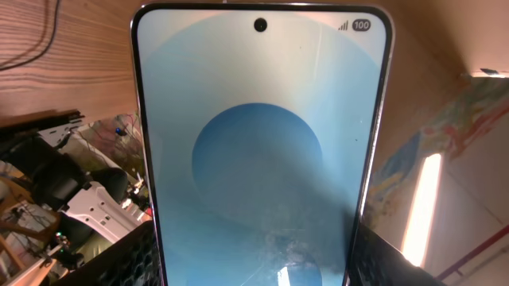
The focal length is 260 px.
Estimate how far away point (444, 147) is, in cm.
217.2
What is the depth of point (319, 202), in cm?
8.5
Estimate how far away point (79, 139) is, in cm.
215.9
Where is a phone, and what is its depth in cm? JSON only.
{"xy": [262, 74], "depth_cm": 7.3}
